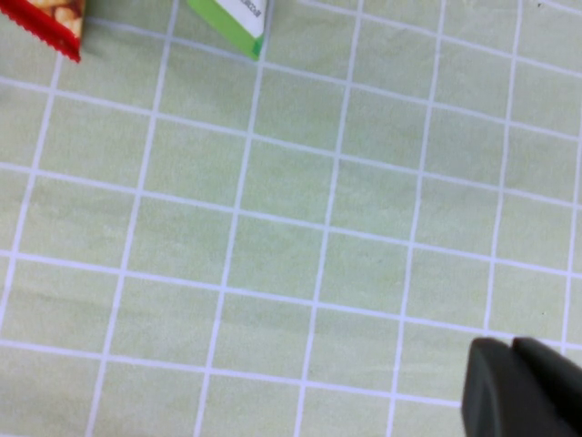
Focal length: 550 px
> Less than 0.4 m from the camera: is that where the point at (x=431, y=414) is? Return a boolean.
true
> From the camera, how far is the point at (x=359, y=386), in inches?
It's roughly 10.9 in from the lens.
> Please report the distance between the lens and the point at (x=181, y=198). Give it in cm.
Roughly 26.9 cm.
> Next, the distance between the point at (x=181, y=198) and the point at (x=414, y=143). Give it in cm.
I get 12.7 cm.
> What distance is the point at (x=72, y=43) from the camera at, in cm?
I'd say 24.8 cm.
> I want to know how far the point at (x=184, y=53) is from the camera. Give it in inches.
Approximately 10.9 in.
